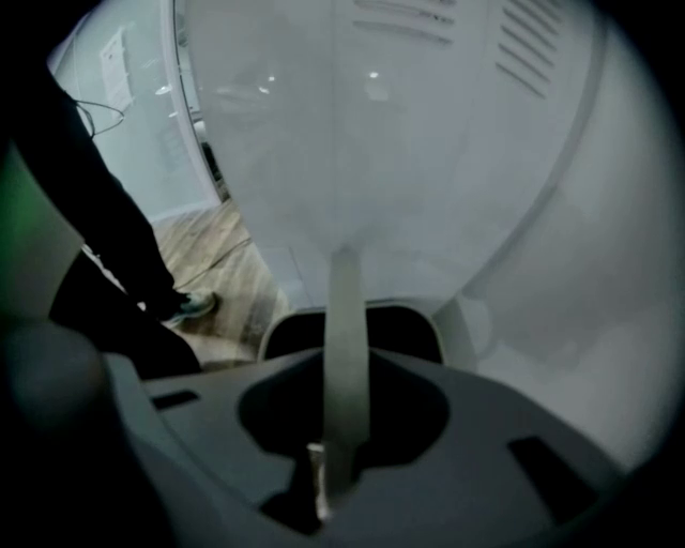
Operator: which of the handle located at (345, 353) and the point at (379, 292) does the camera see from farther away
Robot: the point at (379, 292)
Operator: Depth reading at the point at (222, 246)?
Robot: 71.3 cm
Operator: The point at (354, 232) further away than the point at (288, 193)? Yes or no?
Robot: yes
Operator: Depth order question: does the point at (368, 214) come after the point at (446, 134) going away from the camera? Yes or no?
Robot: yes
